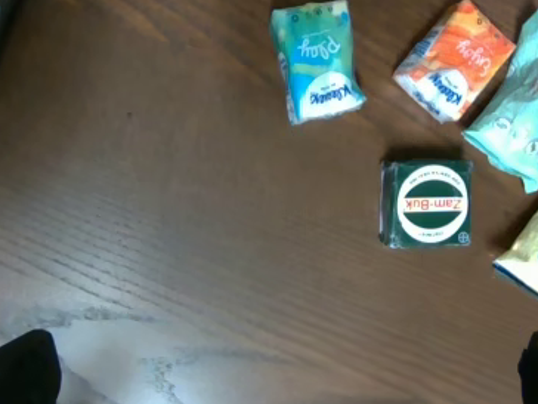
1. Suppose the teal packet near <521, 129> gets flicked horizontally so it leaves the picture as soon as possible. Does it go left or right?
right
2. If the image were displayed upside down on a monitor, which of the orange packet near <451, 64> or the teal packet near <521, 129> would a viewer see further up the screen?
the teal packet
